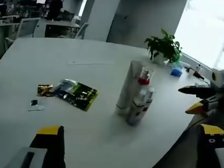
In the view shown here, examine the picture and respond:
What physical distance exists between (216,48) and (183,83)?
175.0 centimetres

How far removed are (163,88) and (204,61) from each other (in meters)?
1.997

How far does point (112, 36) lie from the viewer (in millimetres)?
3693

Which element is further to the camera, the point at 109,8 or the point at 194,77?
the point at 109,8

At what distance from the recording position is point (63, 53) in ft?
2.180

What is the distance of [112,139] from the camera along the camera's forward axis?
0.271m

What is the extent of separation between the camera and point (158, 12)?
7.540 ft

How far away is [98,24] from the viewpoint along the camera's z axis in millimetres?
2773

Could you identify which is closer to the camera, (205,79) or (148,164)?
(148,164)

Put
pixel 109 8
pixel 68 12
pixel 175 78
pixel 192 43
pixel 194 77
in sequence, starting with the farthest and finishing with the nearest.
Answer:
pixel 68 12 → pixel 109 8 → pixel 192 43 → pixel 194 77 → pixel 175 78

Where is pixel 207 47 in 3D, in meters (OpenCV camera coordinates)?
(1.951, -0.746, 1.564)

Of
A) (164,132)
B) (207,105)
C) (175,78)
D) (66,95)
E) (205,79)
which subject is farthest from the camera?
(205,79)

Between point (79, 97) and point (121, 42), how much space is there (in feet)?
11.135

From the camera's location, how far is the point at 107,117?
33.6cm

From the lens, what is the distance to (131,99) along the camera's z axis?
0.325m

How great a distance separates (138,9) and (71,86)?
339.5 cm

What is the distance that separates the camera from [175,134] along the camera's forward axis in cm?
31.5

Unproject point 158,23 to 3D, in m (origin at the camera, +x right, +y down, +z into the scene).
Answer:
(1.139, -1.585, 2.385)

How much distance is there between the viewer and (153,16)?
8.047 feet

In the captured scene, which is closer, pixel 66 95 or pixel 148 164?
pixel 148 164

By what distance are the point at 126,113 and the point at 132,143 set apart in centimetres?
10.4

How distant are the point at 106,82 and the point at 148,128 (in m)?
0.276

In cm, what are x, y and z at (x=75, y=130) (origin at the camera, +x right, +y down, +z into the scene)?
(-10.0, 12.3, 26.6)
